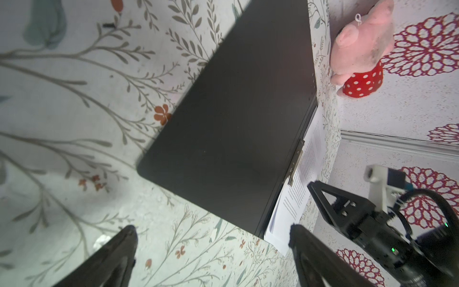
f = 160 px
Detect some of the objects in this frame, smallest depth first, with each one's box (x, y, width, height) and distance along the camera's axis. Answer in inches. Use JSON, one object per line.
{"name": "black clipboard", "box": [137, 0, 180, 238], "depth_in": 7.1}
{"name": "pink plush pig", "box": [330, 0, 64, 85], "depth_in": 12.8}
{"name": "white printed paper", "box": [264, 107, 62, 149], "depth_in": 15.3}

